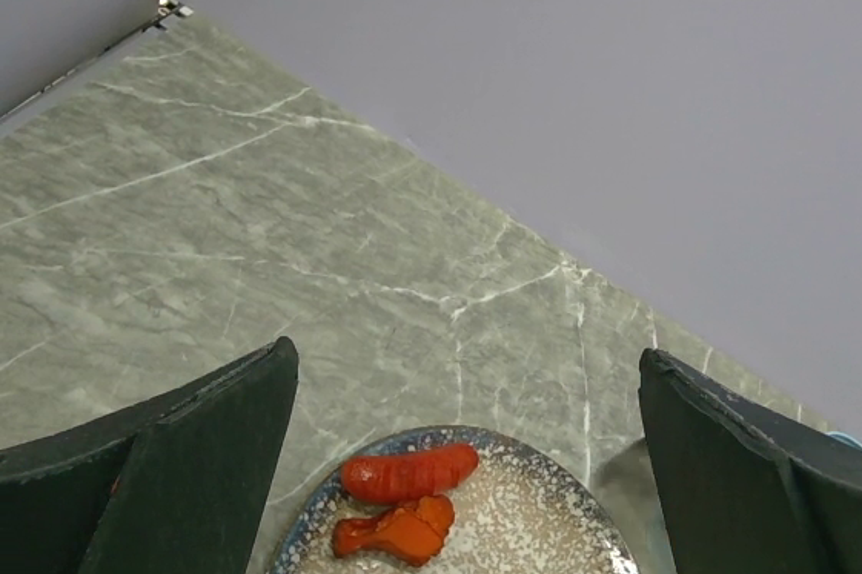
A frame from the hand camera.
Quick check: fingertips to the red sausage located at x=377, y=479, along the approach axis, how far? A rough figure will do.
~5 cm.
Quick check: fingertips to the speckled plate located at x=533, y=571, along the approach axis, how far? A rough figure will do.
~3 cm.
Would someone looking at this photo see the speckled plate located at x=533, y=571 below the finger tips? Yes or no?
Yes.
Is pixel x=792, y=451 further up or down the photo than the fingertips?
Down.
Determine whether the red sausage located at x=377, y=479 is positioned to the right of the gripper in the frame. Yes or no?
No.
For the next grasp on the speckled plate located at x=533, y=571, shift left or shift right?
Right.
